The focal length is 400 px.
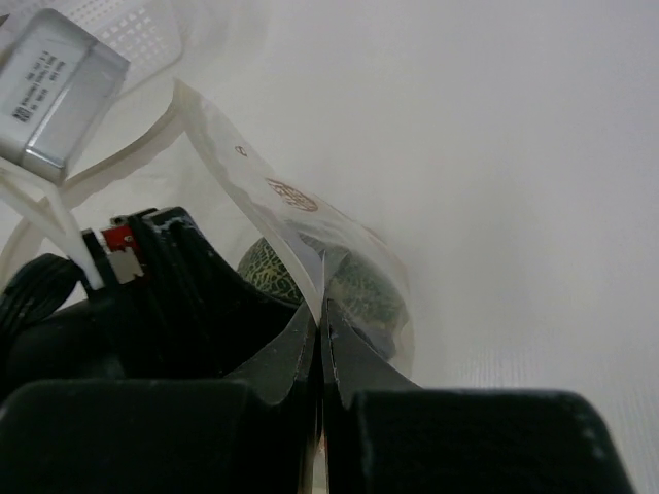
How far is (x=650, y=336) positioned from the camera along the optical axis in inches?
12.22

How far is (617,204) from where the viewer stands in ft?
1.140

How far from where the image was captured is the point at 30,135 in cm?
11.3

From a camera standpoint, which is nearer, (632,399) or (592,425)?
(592,425)

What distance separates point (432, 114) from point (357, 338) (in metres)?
0.351

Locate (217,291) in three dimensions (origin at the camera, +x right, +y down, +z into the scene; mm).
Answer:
(-39, 15, 142)

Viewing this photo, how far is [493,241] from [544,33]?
9.49 inches

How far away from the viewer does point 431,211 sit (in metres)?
0.371

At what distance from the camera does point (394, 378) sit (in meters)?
0.081

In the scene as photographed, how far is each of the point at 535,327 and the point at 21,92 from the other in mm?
348

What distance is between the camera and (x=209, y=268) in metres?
0.140

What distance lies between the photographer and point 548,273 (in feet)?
1.106

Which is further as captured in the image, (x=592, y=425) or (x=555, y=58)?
(x=555, y=58)

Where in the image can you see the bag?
(257, 189)

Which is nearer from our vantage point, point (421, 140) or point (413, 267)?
point (413, 267)

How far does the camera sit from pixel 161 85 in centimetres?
47.2

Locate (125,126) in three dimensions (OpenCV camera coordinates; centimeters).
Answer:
(-23.5, -14.3, 46.1)

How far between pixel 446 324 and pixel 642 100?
0.286 m
